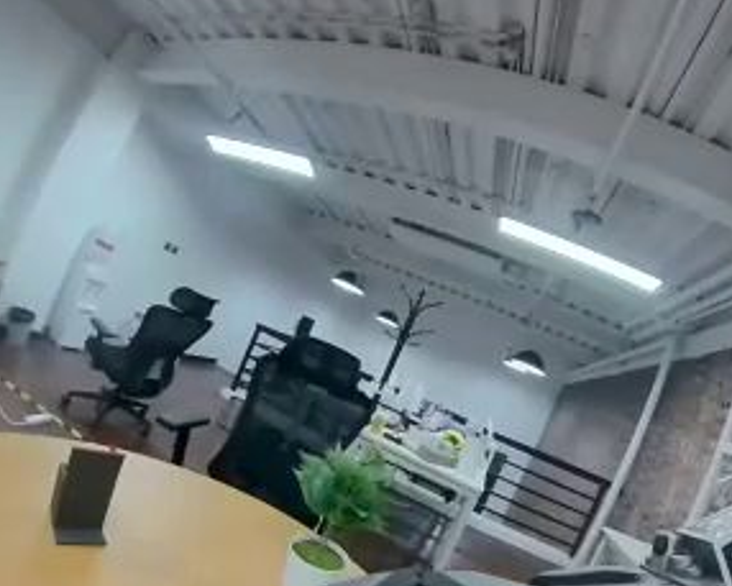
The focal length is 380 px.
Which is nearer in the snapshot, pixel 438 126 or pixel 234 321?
pixel 438 126

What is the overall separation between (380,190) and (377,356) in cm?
214.9

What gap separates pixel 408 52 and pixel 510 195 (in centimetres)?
167.1

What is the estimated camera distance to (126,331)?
4.339 meters

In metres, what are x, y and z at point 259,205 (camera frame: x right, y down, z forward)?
(-1.620, -1.346, 5.970)

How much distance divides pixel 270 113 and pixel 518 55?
9.192 feet

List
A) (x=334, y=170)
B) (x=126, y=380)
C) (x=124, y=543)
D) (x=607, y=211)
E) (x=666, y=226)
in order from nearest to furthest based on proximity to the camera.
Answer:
(x=124, y=543), (x=126, y=380), (x=666, y=226), (x=607, y=211), (x=334, y=170)

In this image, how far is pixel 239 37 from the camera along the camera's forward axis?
2.950m

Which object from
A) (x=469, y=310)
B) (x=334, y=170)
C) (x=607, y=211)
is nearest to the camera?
(x=607, y=211)

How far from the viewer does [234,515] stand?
745mm

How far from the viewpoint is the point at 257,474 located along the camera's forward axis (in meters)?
1.381

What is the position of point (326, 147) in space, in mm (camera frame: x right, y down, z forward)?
(-454, -1630, 4329)

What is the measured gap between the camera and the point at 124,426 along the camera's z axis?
2493 millimetres

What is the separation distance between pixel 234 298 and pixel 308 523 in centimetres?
505.0

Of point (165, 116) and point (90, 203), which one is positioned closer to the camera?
point (90, 203)

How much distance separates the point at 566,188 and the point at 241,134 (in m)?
3.598

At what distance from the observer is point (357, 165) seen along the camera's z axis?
14.337ft

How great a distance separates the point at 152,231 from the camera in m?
4.462

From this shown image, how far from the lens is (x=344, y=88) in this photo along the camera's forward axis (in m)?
2.504

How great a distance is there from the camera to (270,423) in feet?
4.762

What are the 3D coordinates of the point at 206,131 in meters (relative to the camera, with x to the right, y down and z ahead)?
(-1.895, -1.938, 4.473)

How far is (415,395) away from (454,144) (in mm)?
2151

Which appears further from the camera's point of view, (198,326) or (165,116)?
(165,116)
